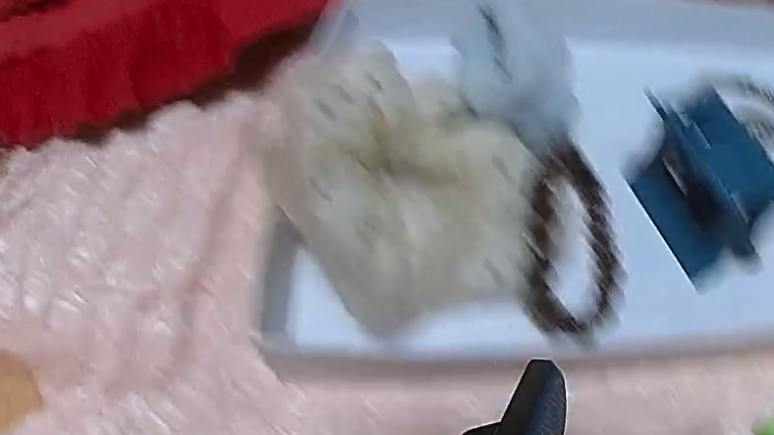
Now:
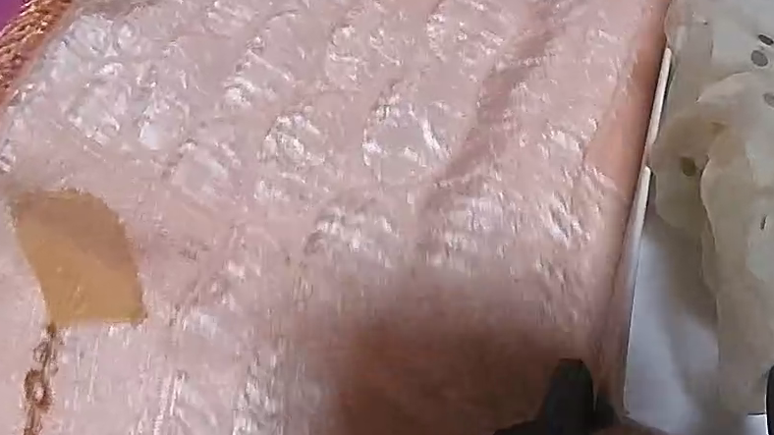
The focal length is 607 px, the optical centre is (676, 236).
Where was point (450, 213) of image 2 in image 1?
[201, 290]
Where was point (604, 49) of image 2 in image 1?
hidden
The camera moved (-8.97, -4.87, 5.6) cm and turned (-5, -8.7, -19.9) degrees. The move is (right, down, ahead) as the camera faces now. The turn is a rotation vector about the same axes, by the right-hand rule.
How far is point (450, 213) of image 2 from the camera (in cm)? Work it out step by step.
Match in image 1: (201, 290)
Lens distortion: too large to triangulate
Depth by eye ≈ 14.7 cm
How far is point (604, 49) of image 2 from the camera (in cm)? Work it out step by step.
Match in image 1: hidden, so can't triangulate
Depth by eye ≈ 18.4 cm
